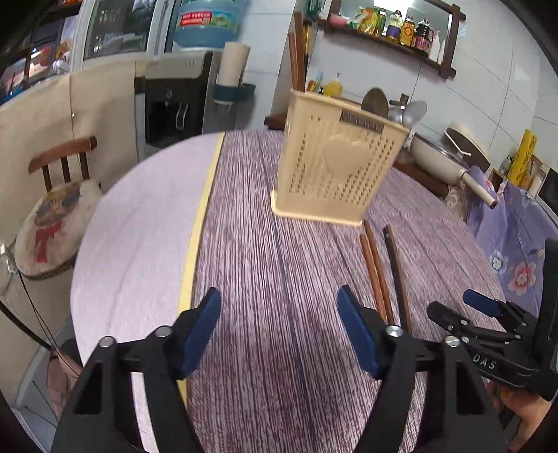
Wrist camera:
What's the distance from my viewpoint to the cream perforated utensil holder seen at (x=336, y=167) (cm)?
22.6
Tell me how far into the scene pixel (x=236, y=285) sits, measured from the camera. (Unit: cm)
18.5
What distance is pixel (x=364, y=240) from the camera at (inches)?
10.5
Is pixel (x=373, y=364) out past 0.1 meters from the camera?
no
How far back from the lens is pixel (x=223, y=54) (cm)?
50.3
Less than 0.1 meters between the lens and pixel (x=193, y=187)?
no
